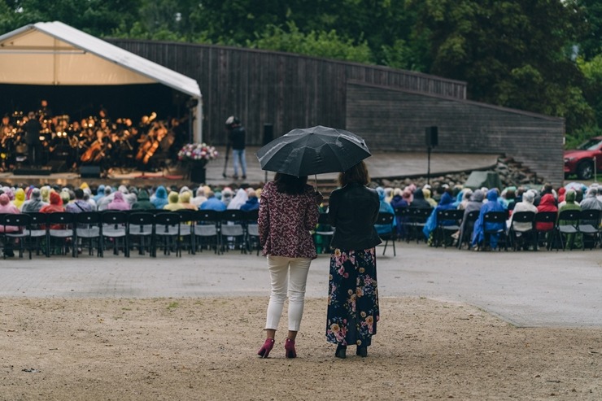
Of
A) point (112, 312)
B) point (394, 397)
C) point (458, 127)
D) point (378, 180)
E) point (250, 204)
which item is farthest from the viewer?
point (458, 127)

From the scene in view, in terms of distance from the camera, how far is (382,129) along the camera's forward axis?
41.1 metres

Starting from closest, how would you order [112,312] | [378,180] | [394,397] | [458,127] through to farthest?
[394,397] < [112,312] < [378,180] < [458,127]

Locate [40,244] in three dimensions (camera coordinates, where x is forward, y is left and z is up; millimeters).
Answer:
(20609, 4270, -719)

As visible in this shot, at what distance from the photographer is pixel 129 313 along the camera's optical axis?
43.2 feet

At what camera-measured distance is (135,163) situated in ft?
115

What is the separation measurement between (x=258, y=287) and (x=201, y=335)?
4171mm

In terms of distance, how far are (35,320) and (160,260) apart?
7.39 m

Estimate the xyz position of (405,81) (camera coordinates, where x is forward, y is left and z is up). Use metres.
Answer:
(42.53, -3.53, 4.01)

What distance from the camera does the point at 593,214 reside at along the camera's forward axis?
21875mm

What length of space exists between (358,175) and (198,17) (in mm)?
45696

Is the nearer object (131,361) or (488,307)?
(131,361)

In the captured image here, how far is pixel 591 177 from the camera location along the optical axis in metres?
43.4

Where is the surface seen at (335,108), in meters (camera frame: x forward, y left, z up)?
(42.62, -1.17, 3.11)

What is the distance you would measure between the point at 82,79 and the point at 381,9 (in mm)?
23060

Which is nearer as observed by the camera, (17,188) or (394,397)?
(394,397)

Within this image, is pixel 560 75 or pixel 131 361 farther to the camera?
pixel 560 75

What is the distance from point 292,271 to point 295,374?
1.02 meters

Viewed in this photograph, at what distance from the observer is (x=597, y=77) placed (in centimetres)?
5091

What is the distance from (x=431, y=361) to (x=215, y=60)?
107ft

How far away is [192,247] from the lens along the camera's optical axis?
68.6 ft

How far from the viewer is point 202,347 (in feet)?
36.6

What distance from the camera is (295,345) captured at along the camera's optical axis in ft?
37.3
